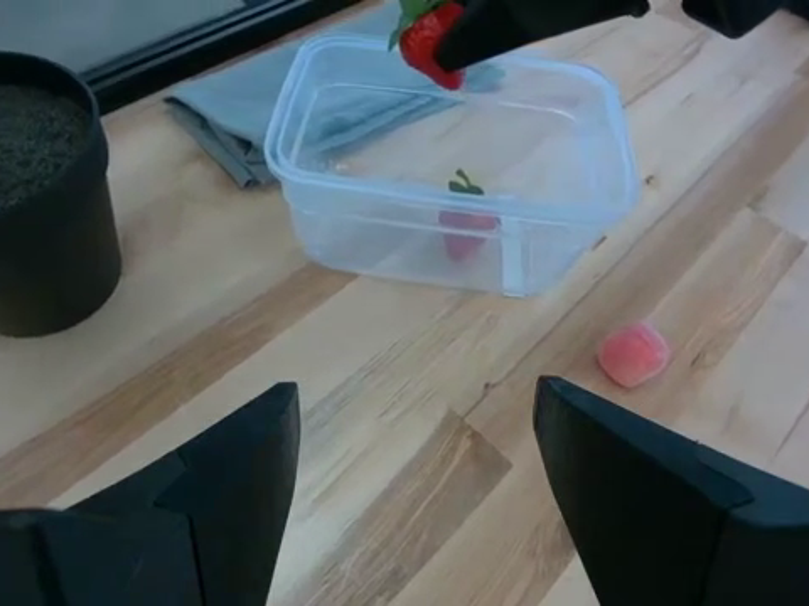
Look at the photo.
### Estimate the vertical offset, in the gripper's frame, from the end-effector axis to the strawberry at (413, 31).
up: 3.5 inches

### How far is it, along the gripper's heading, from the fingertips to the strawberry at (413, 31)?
about 6.4 inches

